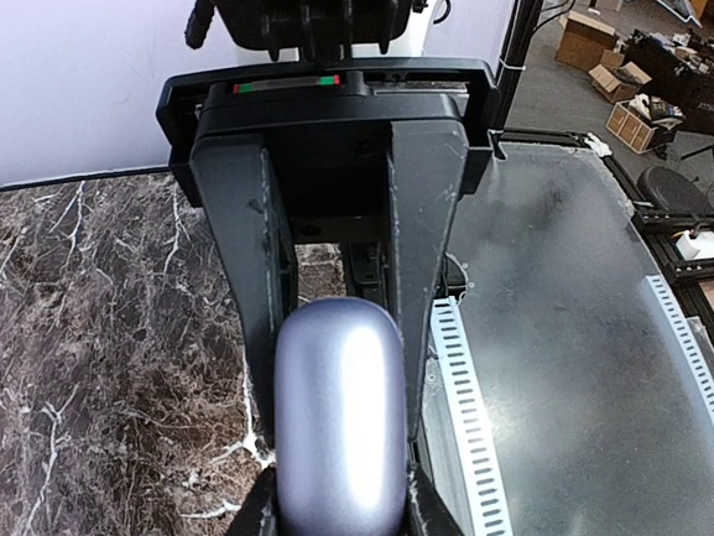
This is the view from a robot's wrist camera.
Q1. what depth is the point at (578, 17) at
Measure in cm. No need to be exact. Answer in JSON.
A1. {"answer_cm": 269}

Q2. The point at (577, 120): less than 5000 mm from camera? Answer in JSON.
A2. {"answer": true}

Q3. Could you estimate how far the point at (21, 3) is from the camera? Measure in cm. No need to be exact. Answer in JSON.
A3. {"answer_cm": 40}

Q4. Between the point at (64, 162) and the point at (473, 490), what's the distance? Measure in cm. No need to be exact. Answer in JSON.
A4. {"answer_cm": 81}

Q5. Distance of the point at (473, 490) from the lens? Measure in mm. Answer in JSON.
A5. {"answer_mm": 361}

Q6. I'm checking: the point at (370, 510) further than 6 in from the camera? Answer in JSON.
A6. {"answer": false}

